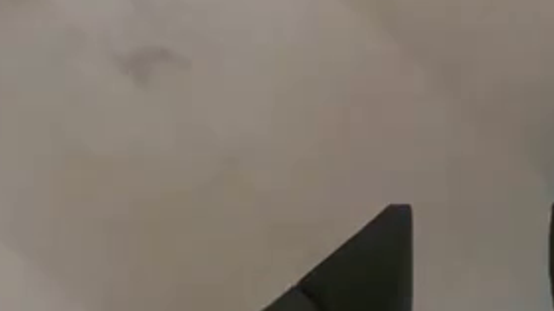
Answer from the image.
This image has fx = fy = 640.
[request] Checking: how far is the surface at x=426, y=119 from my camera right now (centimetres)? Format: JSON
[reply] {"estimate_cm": 15.3}
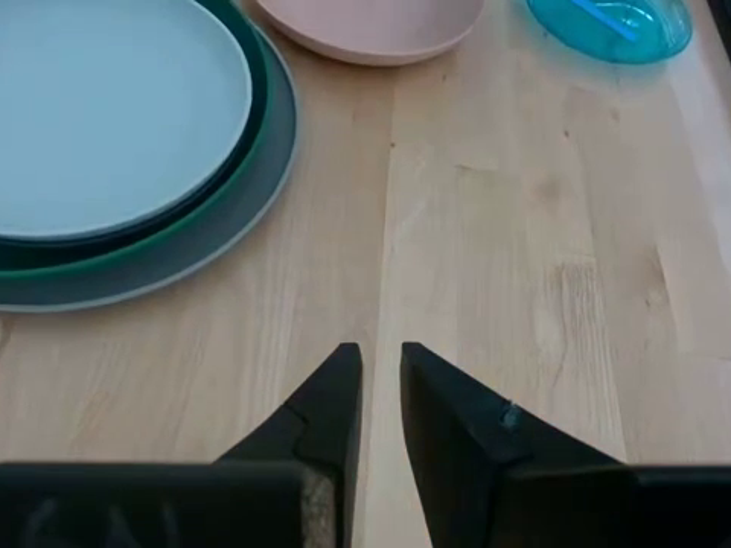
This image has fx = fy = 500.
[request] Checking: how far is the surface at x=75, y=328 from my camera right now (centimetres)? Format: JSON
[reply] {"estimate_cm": 24.0}
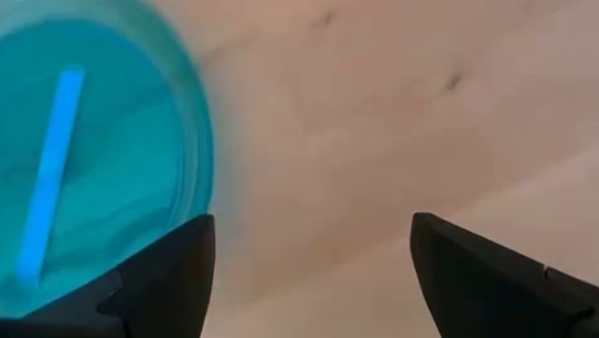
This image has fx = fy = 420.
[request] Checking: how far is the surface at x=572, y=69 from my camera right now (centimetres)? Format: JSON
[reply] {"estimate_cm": 13.9}
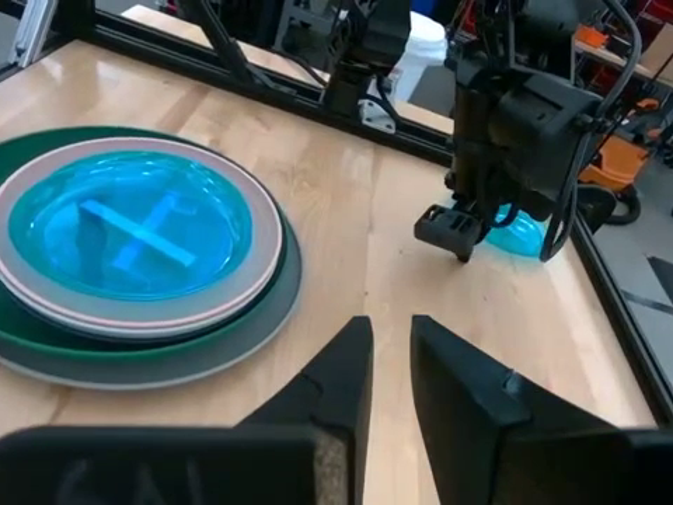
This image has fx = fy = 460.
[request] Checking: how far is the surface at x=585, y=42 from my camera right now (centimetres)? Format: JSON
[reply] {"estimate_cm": 281.3}
